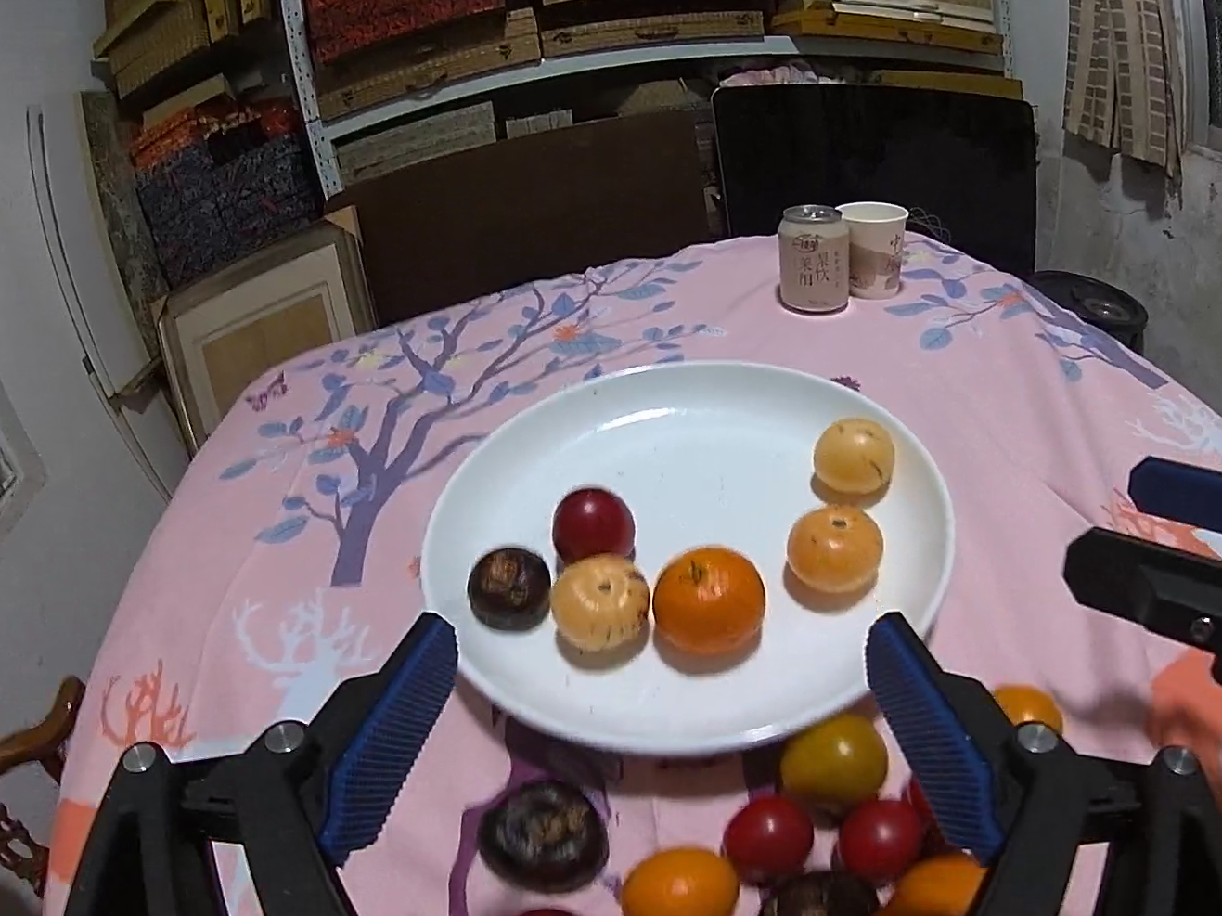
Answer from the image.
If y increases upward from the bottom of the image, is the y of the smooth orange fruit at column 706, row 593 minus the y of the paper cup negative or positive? Negative
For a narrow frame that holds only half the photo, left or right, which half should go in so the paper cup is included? Right
